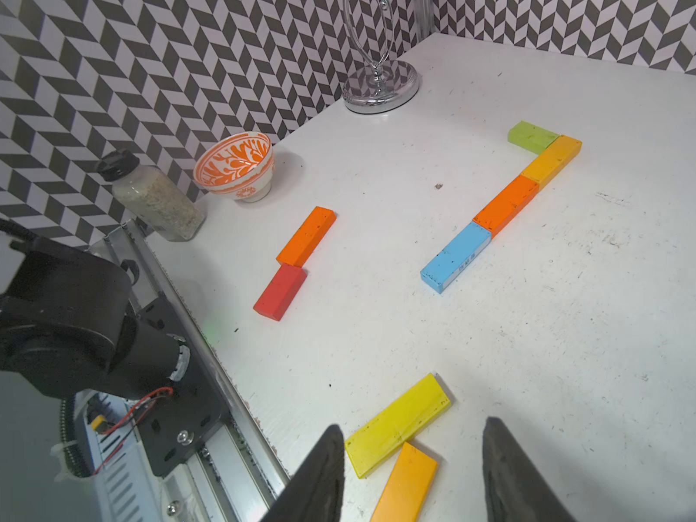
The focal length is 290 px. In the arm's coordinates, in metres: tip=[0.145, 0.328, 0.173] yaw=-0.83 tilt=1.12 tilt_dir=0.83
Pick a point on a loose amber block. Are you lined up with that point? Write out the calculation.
Loose amber block: at (406, 486)
Going straight down, the gripper lands at: (434, 479)
Offset right in the image ≈ -0.020 m
Offset up in the image ≈ -0.004 m
Image right, in the arm's axes = (cos(yaw), sin(yaw)) = (cos(-0.83), sin(-0.83)) = (0.675, -0.738)
Image up, in the arm's axes = (-sin(yaw), cos(yaw)) = (0.738, 0.675)
Move = offset right × image right + offset up × image up = -0.020 × (0.675, -0.738) + (-0.004) × (0.738, 0.675) = (-0.016, 0.012) m
New position = tip + move = (0.145, 0.328) + (-0.016, 0.012) = (0.129, 0.340) m
Length of the move = √((-0.016)² + 0.012²) = 0.02000 m
Lined up (within 0.02 m)? 0.02000 ≥ 0.02, so no
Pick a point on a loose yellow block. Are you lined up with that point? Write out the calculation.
Loose yellow block: at (385, 432)
Going straight down, the gripper lands at: (434, 479)
Offset right in the image ≈ -0.036 m
Offset up in the image ≈ 0.029 m
Image right, in the arm's axes = (cos(yaw), sin(yaw)) = (cos(-0.83), sin(-0.83)) = (0.675, -0.738)
Image up, in the arm's axes = (-sin(yaw), cos(yaw)) = (0.738, 0.675)
Move = offset right × image right + offset up × image up = -0.036 × (0.675, -0.738) + 0.029 × (0.738, 0.675) = (-0.003, 0.046) m
New position = tip + move = (0.145, 0.328) + (-0.003, 0.046) = (0.142, 0.374) m
Length of the move = √((-0.003)² + 0.046²) = 0.046 m
Lined up (within 0.02 m)? 0.046 ≥ 0.02, so no
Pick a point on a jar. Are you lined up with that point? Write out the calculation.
Jar: at (155, 199)
Going straight down, the gripper lands at: (434, 479)
Offset right in the image ≈ -0.327 m
Offset up in the image ≈ 0.274 m
Image right, in the arm's axes = (cos(yaw), sin(yaw)) = (cos(-0.83), sin(-0.83)) = (0.675, -0.738)
Image up, in the arm's axes = (-sin(yaw), cos(yaw)) = (0.738, 0.675)
Move = offset right × image right + offset up × image up = -0.327 × (0.675, -0.738) + 0.274 × (0.738, 0.675) = (-0.019, 0.426) m
New position = tip + move = (0.145, 0.328) + (-0.019, 0.426) = (0.126, 0.754) m
Length of the move = √((-0.019)² + 0.426²) = 0.426 m
Lined up (within 0.02 m)? 0.426 ≥ 0.02, so no
